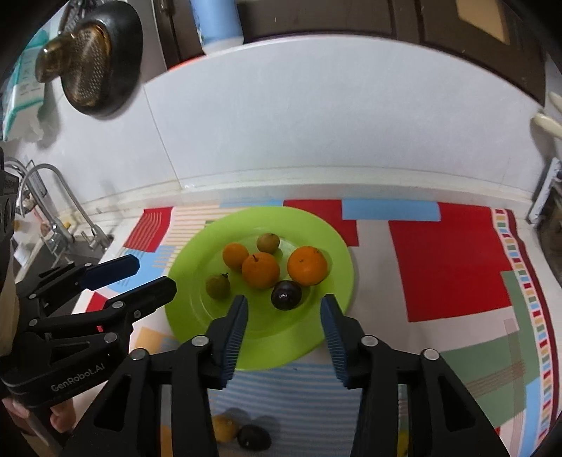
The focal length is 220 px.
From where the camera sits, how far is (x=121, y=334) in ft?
0.256

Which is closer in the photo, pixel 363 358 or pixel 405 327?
pixel 363 358

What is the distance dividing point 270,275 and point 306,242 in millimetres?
70

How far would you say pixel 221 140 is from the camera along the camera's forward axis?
0.281m

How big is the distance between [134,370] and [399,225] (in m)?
0.315

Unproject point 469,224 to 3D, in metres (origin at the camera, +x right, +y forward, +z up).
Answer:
(0.289, 0.244, 0.028)

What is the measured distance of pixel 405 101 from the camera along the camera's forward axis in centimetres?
19.8

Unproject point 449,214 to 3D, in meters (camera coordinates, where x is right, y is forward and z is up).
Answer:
(0.255, 0.261, 0.042)

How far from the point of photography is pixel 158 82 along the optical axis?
208 mm

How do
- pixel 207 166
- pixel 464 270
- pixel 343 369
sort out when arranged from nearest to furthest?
1. pixel 343 369
2. pixel 464 270
3. pixel 207 166

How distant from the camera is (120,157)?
30.8cm

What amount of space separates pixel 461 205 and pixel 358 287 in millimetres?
239

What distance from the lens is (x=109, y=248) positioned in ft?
1.129

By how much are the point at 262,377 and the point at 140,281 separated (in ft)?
0.749

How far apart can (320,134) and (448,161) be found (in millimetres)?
201

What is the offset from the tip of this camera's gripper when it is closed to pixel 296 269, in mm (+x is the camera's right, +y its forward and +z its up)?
(11, 84, 9)

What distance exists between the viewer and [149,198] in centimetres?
36.1

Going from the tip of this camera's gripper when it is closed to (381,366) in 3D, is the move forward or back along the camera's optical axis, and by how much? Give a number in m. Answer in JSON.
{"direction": "back", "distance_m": 0.067}

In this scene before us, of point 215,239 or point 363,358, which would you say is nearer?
point 363,358

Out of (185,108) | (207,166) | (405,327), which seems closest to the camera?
(405,327)

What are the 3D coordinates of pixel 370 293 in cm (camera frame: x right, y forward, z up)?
(9.3, 21.6, -5.5)

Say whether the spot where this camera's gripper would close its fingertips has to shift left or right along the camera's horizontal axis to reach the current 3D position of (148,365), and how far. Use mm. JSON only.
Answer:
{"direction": "left", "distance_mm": 53}

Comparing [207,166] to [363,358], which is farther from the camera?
[207,166]

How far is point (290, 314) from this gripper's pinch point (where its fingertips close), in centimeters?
8.6

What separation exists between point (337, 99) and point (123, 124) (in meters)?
0.349

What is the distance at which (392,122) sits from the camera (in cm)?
22.5

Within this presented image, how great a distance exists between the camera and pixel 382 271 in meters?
0.233
